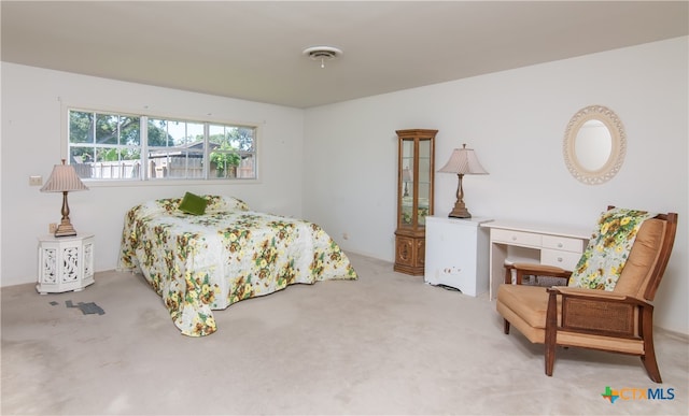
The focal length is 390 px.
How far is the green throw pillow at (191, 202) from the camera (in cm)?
484.8
